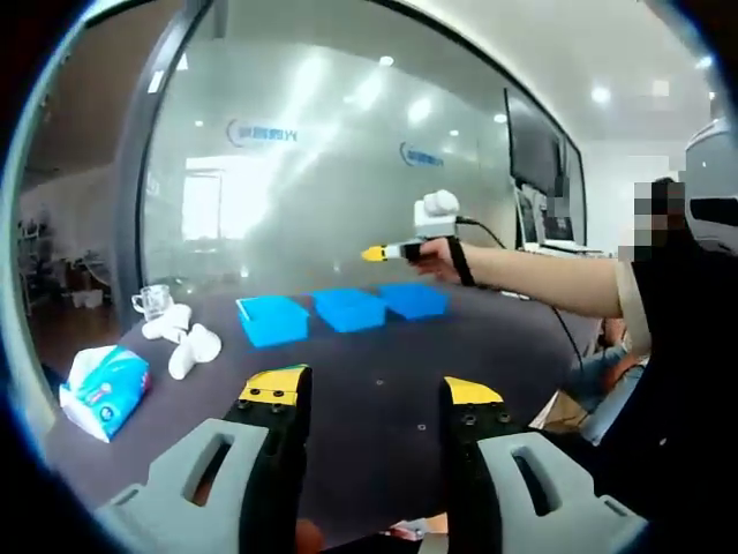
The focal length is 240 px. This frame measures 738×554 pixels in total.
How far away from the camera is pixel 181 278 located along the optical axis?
1.911ft

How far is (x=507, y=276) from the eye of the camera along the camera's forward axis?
0.324 m

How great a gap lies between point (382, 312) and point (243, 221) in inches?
19.78

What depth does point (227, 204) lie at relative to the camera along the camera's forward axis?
24.76 inches

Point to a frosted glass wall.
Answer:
[323, 172]

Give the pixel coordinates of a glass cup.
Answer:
[150,302]

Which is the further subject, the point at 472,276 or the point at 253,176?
the point at 253,176

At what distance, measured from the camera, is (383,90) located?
2.652 ft

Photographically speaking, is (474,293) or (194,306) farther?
(474,293)

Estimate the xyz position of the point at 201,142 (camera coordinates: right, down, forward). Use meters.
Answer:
(-0.553, -0.398, 0.548)

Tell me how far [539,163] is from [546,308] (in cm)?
61.5

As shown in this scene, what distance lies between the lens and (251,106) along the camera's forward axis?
0.601m

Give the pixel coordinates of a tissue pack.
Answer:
(104,387)

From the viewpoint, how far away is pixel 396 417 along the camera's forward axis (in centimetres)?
23.6

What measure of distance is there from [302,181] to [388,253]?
0.472 meters

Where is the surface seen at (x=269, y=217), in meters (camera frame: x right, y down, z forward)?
(-0.333, -0.159, 0.699)

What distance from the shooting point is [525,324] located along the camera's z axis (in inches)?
19.24

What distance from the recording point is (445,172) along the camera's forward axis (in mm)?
1009

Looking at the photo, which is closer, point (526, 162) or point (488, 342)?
point (488, 342)

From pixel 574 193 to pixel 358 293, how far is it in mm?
3150
